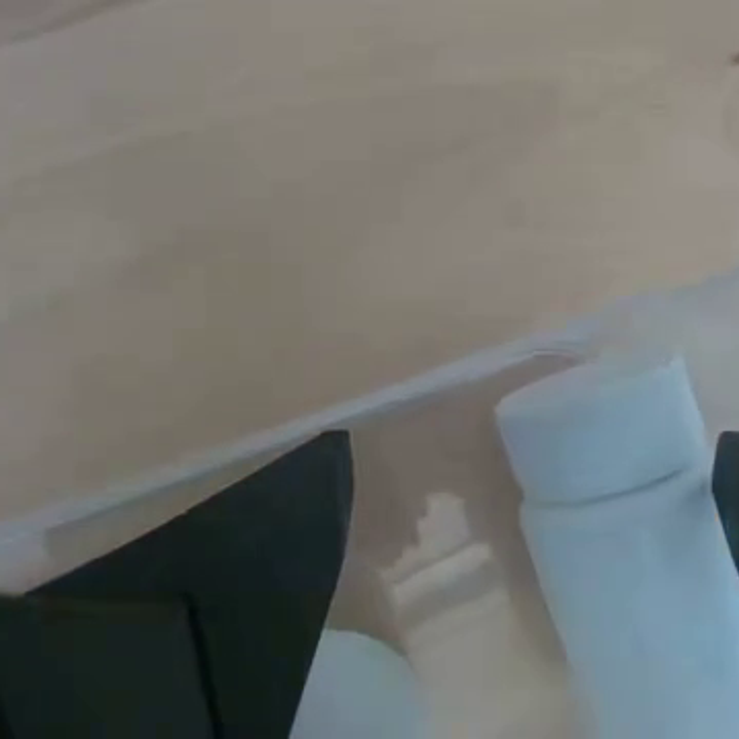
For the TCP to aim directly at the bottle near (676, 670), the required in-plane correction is 2.7 centimeters to the right and 3.9 centimeters down.
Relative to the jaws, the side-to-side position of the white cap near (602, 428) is 1.3 centimeters to the right.
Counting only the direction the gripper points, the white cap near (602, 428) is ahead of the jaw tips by 1.1 centimeters.
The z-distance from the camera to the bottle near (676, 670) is 12.1 centimeters.
